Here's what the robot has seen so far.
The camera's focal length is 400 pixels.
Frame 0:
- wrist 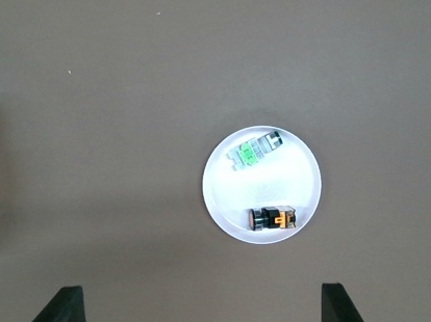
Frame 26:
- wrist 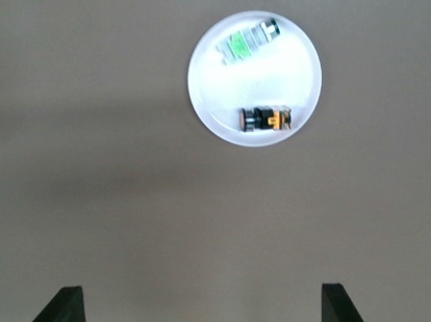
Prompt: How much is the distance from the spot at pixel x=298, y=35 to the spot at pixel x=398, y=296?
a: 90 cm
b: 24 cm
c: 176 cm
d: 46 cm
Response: d

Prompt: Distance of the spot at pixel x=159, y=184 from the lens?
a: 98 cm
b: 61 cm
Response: b

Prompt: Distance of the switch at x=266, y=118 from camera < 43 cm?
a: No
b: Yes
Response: a

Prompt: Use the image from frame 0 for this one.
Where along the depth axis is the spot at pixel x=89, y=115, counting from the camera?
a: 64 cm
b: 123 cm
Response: a

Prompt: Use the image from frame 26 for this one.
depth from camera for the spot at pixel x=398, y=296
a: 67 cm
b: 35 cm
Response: a

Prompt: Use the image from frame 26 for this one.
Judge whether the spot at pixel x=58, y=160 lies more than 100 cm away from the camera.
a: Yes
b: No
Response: b

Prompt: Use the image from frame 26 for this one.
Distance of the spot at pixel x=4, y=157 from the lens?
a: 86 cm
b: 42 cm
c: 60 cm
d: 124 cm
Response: c

